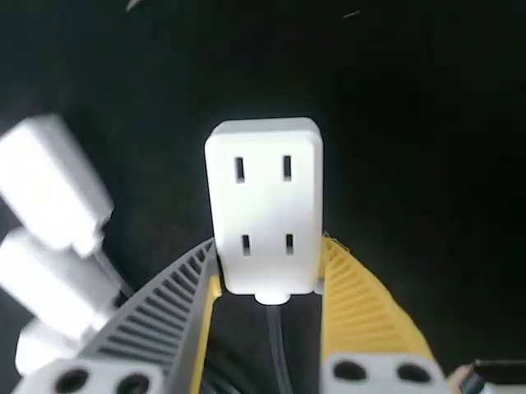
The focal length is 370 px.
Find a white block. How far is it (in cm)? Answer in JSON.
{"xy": [264, 163], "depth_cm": 10.6}
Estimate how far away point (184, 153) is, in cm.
16.9
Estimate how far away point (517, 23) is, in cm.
13.2
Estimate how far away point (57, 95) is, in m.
0.176
